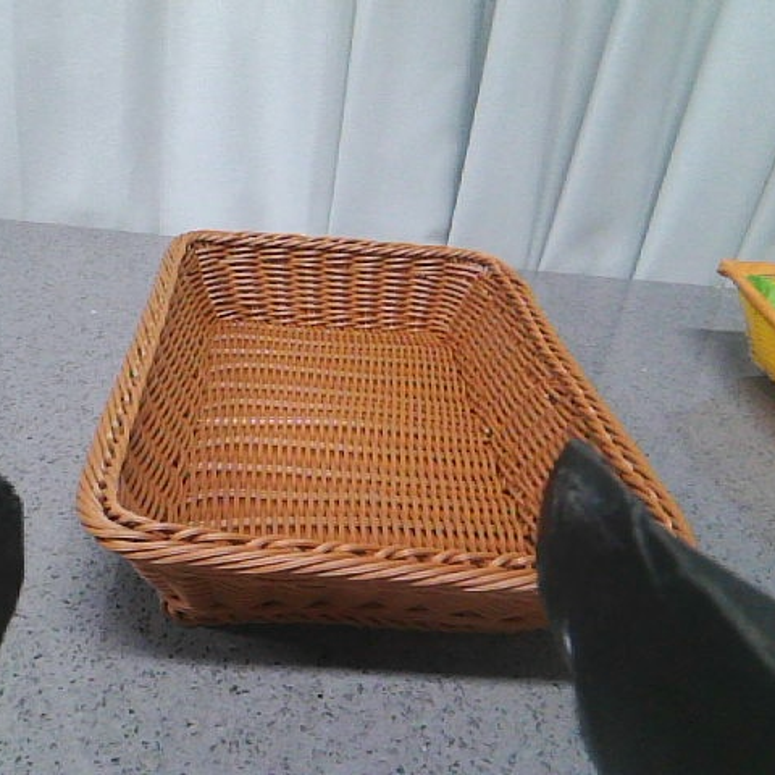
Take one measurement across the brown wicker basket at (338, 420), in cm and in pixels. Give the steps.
Physical size ≈ 24.5 cm
Edge pixels: (99, 424), (630, 439)
Size in the image = √((630 − 99)² + (439 − 424)²) = 531 px
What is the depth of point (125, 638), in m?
0.323
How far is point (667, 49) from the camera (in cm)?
68.4
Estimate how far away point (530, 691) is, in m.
0.321
